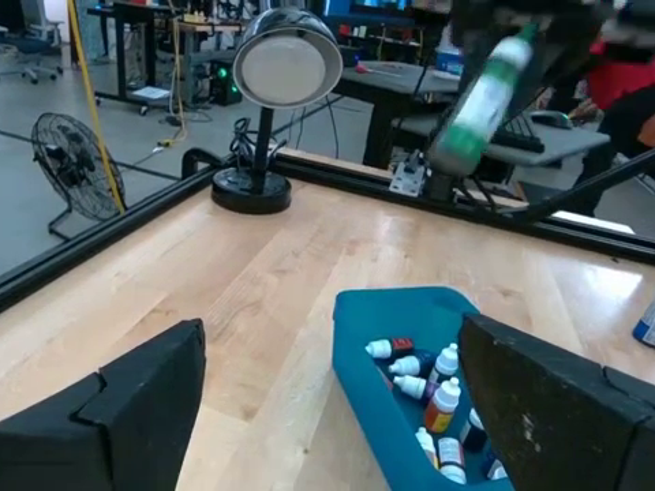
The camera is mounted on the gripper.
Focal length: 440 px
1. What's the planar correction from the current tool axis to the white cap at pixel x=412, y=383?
right: 9.4 cm; down: 17.6 cm
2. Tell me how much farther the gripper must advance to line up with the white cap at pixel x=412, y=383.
about 21.3 cm
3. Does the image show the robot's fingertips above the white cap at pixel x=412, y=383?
yes
